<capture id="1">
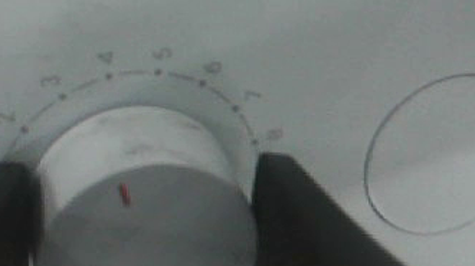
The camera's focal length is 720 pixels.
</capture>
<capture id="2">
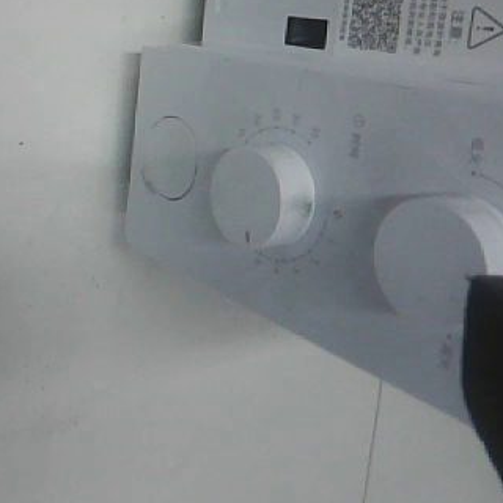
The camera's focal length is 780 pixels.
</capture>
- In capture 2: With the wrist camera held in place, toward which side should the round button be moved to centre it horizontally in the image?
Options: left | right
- right
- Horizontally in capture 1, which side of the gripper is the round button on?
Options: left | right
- right
